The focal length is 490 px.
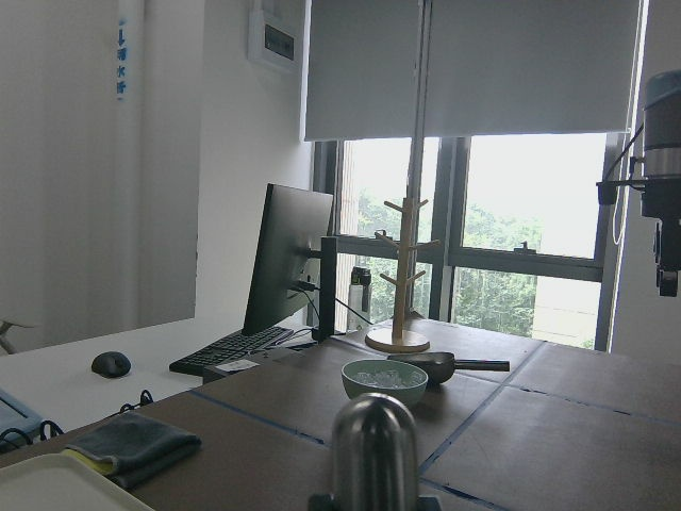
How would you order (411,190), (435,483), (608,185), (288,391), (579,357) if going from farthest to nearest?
(411,190)
(579,357)
(288,391)
(608,185)
(435,483)

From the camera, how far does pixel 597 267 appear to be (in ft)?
8.08

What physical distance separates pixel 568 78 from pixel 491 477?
2.19 meters

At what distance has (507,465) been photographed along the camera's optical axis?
0.63m

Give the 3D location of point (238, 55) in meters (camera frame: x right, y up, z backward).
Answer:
(-0.520, 1.032, -2.522)

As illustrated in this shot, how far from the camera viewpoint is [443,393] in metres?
0.86

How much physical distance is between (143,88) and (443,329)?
196.7cm

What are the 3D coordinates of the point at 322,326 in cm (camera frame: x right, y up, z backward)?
(-4.6, -17.3, -126.0)

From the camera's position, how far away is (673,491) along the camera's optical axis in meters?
0.58

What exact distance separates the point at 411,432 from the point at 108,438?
1.852 ft

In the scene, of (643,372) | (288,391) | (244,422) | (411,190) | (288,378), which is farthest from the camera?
(411,190)

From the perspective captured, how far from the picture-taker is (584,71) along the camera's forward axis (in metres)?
2.24

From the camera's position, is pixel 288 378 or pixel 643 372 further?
pixel 643 372

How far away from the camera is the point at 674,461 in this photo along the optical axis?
0.66 metres

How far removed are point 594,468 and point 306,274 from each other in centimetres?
84.5

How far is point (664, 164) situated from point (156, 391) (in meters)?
1.03

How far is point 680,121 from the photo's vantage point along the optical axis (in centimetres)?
69.5

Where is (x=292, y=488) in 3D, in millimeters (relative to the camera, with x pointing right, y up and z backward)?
(-54, -255, -549)

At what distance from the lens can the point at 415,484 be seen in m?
0.15

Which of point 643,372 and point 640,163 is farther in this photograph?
point 643,372

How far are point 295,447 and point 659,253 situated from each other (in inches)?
22.71

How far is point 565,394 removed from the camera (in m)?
0.89

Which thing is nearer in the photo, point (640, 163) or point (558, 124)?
point (640, 163)
